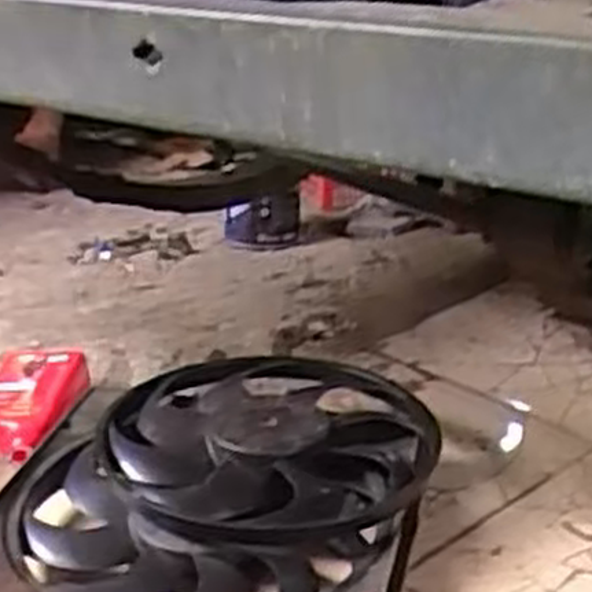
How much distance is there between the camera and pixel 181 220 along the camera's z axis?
75.57 inches

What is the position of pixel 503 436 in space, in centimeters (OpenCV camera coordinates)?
(25.6, 17.3, 132.2)

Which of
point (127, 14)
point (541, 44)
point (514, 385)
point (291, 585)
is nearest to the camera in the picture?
point (541, 44)

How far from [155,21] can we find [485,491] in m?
0.677

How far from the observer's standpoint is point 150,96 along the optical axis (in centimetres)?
85.0

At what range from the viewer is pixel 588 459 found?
1.280m

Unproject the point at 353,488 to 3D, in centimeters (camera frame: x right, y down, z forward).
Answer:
(6.1, 20.3, 113.0)

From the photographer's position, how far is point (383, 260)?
1754 millimetres

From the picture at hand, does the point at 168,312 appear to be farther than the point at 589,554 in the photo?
Yes

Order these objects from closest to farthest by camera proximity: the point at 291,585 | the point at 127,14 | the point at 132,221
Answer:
the point at 127,14 < the point at 291,585 < the point at 132,221

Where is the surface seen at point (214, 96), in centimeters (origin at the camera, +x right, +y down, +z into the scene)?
(-6.1, -14.9, 82.8)

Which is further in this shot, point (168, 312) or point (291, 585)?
point (168, 312)

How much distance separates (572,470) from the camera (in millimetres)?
1259

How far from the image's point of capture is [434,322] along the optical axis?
5.196 feet

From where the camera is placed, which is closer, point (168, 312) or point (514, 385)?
point (514, 385)

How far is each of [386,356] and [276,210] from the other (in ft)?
1.381

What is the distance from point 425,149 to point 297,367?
0.667 metres

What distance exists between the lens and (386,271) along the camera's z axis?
173.3 cm

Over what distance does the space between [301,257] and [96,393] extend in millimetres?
601

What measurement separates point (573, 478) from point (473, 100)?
0.694 meters

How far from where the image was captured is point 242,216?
1862 mm

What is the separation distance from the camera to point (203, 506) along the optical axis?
1057 millimetres

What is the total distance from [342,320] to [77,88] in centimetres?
81.0
